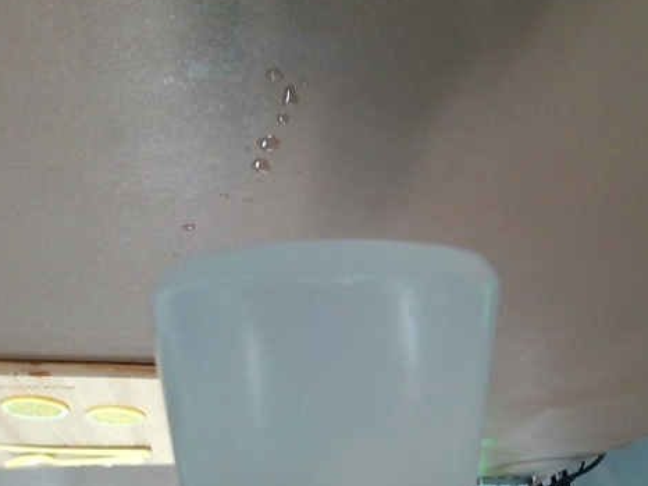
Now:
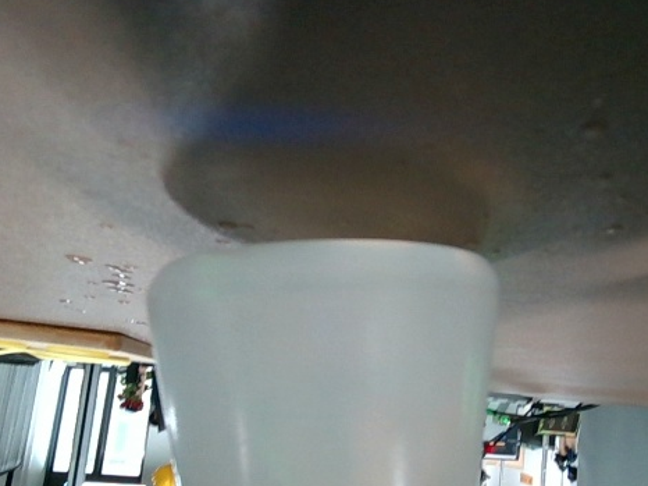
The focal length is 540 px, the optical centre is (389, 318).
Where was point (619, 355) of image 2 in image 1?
[617, 217]
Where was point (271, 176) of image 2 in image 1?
out of view
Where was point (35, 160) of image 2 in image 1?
out of view
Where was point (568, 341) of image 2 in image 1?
[580, 183]
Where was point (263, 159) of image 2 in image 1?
out of view
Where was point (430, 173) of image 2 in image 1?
out of view
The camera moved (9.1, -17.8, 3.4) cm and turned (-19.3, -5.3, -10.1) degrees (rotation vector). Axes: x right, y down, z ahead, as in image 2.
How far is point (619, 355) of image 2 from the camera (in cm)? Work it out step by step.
In image 1: (617, 217)
Lens distortion: small
Corrected for the turn = (617, 217) rotated by (19.3, 5.3, 10.1) degrees = (746, 55)
Disparity in y = 55 - 355 = -300 px
Pixels from centre = 55 - 318 = -263 px
Depth = (focal length · move down - pixels from centre · move ahead) / disparity = (540 · (-17.8) - (-263) · 3.4) / (-300) = (-9612 - (-894.2)) / (-300) = -8717.8 / (-300) = 29.1 cm
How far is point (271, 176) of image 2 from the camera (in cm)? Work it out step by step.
In image 1: out of view, so can't triangulate
Estimated depth ≈ 8.4 cm
